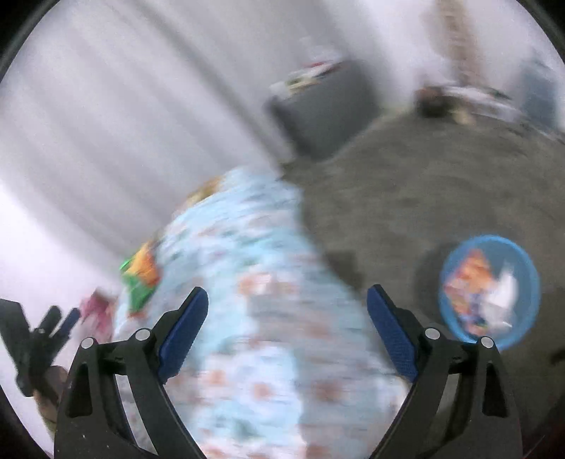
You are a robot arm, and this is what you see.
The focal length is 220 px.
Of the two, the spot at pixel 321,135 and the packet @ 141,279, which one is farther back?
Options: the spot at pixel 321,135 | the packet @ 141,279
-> the spot at pixel 321,135
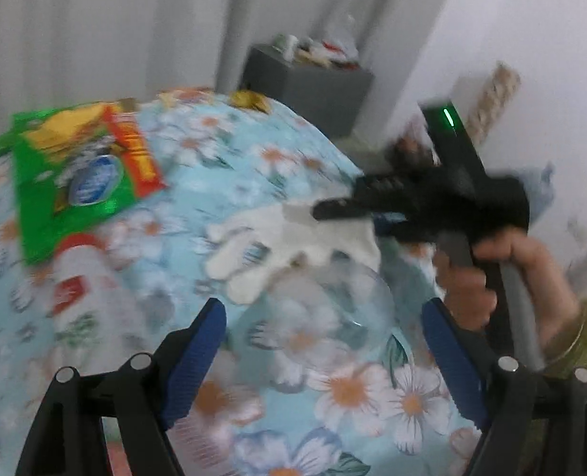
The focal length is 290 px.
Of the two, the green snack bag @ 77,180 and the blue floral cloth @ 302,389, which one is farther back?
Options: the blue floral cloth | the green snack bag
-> the green snack bag
